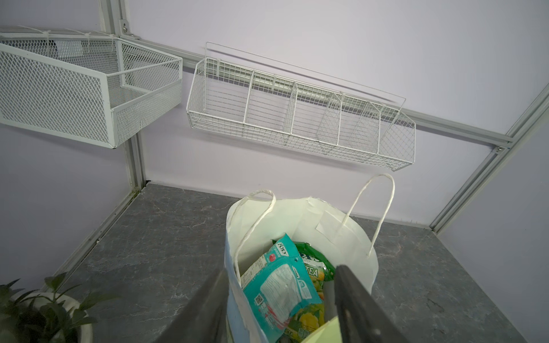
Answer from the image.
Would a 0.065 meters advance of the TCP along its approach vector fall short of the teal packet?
yes
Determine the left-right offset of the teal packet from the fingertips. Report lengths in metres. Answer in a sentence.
The lateral move that lines the hand up with the teal packet is 0.004 meters right.
